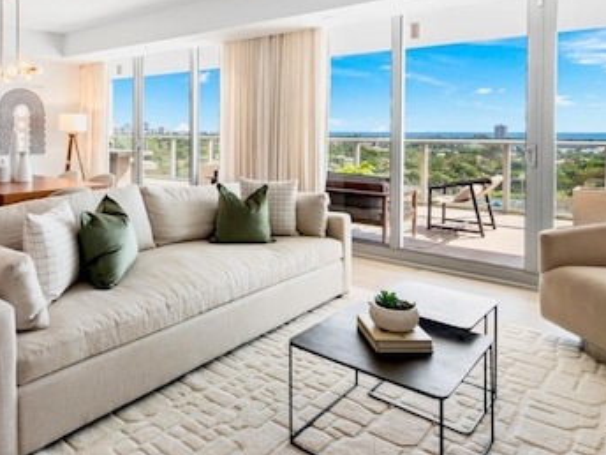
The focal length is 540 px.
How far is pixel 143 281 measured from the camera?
99.6 inches

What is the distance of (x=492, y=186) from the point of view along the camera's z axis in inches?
188

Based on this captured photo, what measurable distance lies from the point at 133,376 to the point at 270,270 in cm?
107

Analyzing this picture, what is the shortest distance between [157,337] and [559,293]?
219cm

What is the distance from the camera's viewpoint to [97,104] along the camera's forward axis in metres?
7.64

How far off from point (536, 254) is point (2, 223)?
12.4ft

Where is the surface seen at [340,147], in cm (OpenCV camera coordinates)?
(36, -82, 549)

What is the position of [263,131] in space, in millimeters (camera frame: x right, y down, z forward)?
(-445, -1039, 5713)

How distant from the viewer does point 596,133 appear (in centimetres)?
421

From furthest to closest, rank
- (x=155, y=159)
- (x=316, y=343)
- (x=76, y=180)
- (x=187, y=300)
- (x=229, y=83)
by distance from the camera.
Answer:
(x=155, y=159) → (x=229, y=83) → (x=76, y=180) → (x=187, y=300) → (x=316, y=343)

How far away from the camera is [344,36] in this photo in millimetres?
5307

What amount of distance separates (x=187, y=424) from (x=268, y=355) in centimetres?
76

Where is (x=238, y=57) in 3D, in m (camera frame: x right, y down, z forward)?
(-0.73, -1.89, 5.82)

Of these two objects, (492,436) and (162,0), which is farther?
(162,0)

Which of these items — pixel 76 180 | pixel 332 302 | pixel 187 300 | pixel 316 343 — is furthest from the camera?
pixel 76 180

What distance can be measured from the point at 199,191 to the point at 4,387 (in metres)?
2.06

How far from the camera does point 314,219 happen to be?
384cm

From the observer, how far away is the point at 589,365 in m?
2.96

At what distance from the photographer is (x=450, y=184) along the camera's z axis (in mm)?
5047

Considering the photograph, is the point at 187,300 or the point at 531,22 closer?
the point at 187,300

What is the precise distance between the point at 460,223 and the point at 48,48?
19.0 feet

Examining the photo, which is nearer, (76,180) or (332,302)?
(332,302)

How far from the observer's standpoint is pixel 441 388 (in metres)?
1.78
